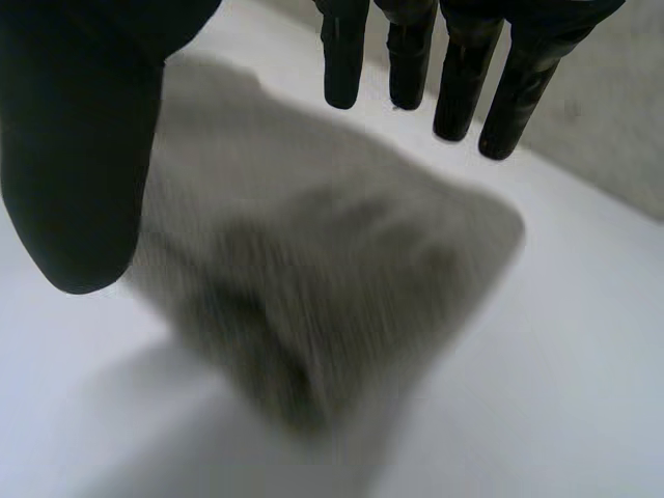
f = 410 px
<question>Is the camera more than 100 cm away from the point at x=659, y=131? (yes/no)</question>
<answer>No</answer>
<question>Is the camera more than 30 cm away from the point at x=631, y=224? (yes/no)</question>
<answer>Yes</answer>
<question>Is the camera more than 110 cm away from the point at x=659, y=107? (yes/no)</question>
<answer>No</answer>
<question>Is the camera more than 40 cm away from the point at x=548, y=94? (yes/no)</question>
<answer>Yes</answer>
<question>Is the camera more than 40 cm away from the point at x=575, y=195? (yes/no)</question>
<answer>Yes</answer>
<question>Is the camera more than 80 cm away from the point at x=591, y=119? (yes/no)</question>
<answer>No</answer>
